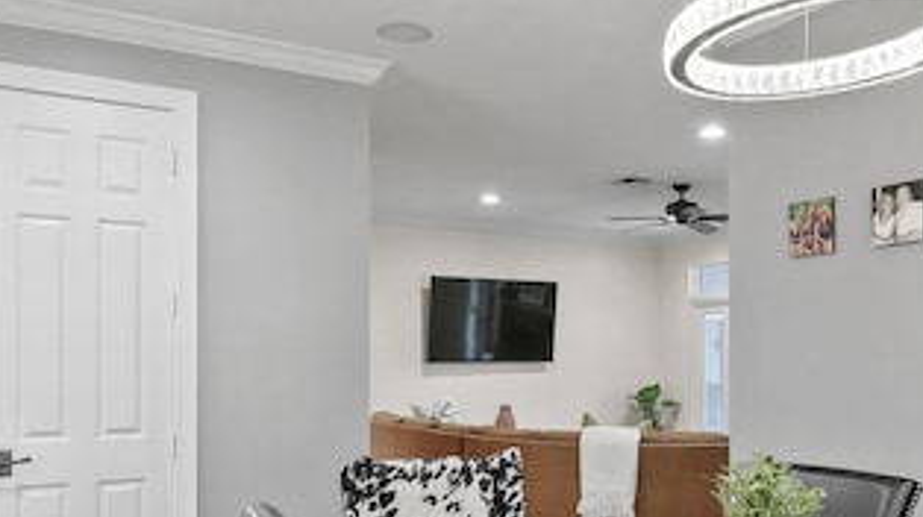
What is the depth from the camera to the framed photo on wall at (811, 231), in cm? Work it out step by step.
Edges: (811, 198), (811, 258)
Physical size across the view ≈ 23.0 cm
Apparent size = 258 - 198 = 60 px
Focal length ≈ 920 px
Depth = focal length · physical size / apparent size = 920 · 23.0 / 60 = 352.7 cm
